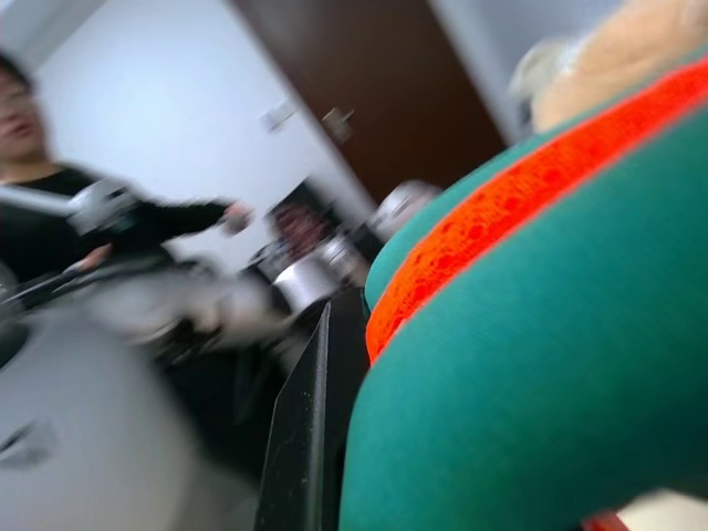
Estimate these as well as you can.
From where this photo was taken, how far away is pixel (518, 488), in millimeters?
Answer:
Pixel (518, 488) sits about 46 millimeters away.
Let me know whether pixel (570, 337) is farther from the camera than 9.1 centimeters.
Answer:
no
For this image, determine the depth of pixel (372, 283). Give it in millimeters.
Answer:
Around 87 millimeters.
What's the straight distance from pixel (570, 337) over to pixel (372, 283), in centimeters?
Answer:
Looks like 4.6 centimeters.
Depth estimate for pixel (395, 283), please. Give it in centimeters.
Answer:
Around 6.7 centimeters.
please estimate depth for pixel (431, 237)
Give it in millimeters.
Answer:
Its depth is about 66 millimeters.
